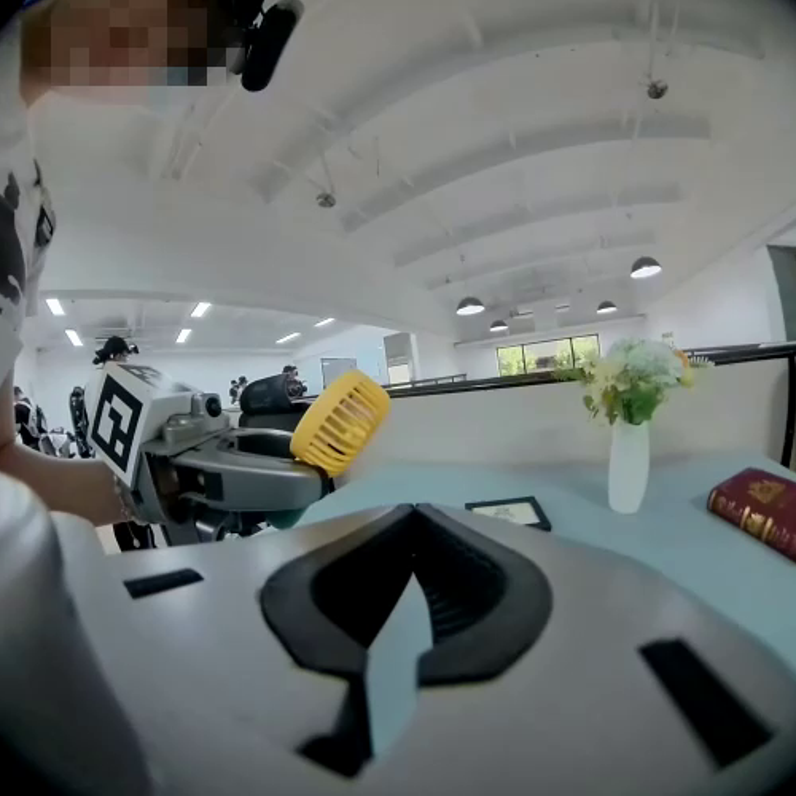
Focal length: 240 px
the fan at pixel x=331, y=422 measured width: 4.2 centimeters
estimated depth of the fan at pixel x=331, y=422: 13.6 centimeters
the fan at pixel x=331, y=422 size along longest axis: 6.5 centimeters
